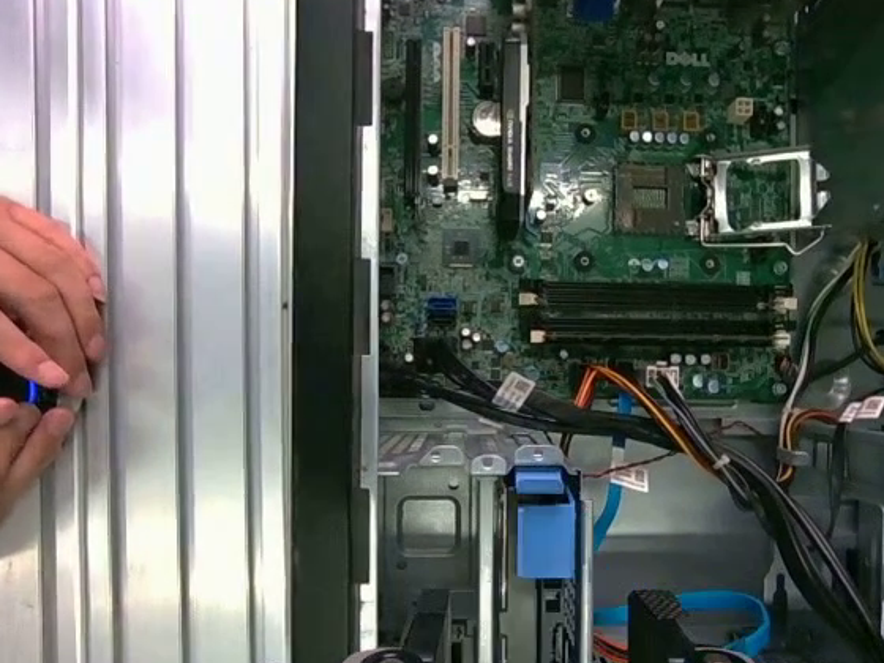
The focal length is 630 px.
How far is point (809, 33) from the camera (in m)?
0.365
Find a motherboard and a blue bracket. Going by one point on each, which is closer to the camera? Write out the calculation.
Motherboard: at (556, 116), depth ≈ 36.5 cm
Blue bracket: at (545, 545), depth ≈ 22.3 cm
Depths: 22.3 < 36.5
Answer: blue bracket
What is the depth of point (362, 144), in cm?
20.7
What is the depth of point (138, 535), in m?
0.368
